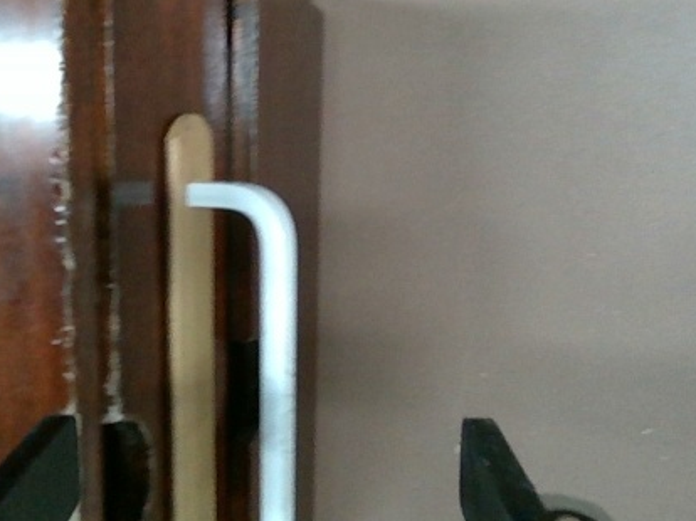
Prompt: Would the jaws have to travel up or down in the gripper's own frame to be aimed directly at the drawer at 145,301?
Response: up

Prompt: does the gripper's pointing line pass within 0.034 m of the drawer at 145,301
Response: No.

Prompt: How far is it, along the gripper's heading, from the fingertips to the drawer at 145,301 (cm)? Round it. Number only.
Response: 2

